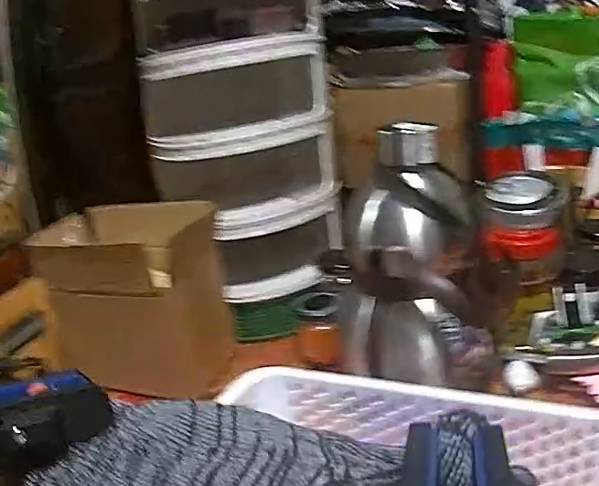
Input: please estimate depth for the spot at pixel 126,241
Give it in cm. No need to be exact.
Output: About 70 centimetres.
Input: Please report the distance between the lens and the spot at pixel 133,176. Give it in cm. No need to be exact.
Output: About 135 centimetres.
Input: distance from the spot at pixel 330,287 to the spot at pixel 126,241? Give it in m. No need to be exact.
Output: About 0.27 metres.
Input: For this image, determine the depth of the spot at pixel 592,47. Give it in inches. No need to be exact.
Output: About 35 inches.
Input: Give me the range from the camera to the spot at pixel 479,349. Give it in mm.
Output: About 474 millimetres.
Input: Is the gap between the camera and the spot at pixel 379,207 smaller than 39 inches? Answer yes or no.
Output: Yes.
